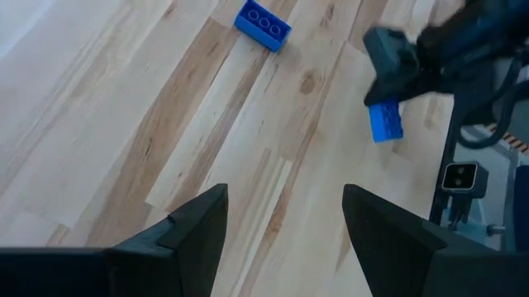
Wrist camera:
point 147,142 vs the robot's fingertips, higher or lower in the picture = higher
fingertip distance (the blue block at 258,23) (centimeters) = 28
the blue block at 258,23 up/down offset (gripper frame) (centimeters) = 9 up
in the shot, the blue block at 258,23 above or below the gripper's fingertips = above
